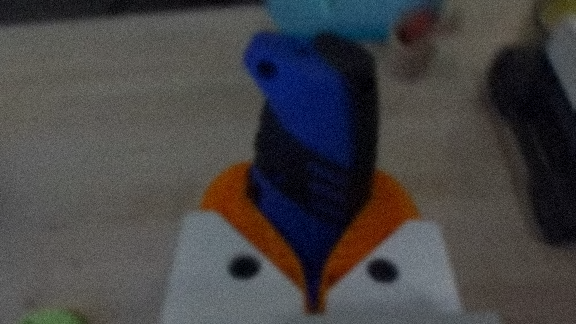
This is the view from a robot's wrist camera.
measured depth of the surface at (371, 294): 0.108 m.
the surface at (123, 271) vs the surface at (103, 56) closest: The surface at (123, 271).
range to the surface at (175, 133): 0.572 m.
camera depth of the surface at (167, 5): 1.759 m.
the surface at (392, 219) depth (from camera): 0.138 m.
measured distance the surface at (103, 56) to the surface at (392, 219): 0.611 m.
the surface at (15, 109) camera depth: 0.601 m.
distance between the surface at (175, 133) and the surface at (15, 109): 0.233 m.
